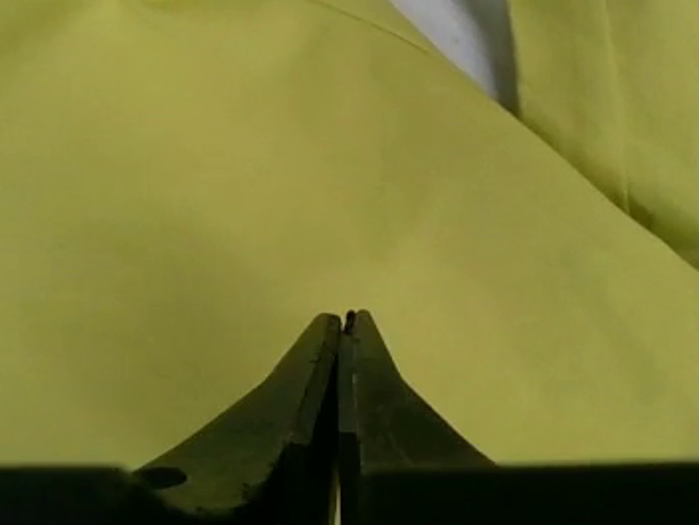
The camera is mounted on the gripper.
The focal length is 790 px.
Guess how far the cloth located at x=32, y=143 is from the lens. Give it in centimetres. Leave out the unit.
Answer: 27.2
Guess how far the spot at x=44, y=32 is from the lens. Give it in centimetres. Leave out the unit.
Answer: 26.4
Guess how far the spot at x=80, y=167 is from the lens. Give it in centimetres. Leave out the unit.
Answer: 27.3
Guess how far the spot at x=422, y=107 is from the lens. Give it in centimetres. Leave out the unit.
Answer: 25.4
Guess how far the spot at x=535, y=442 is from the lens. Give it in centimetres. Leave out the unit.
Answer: 26.9
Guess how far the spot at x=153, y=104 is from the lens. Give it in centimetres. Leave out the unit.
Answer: 26.7
